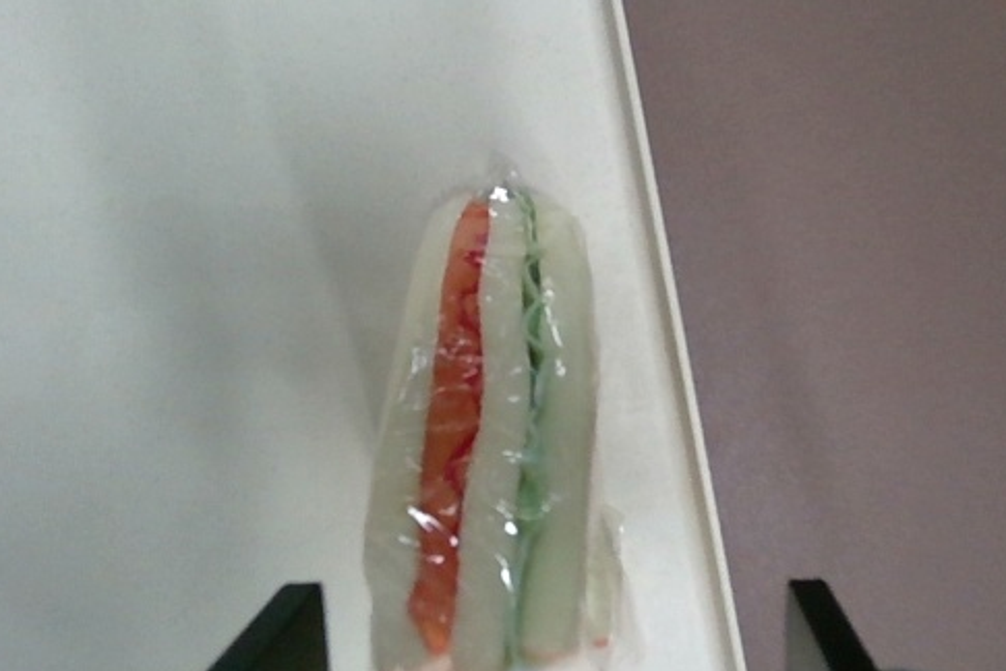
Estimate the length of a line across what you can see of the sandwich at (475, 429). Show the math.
True size ≈ 5.4 cm
Opposite edges: (381, 425), (594, 434)
Size in the image = sqrt((594 - 381)^2 + (434 - 425)^2) = 213 px
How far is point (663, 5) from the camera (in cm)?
27.0
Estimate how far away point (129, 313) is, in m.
0.25
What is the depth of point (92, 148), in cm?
25.3
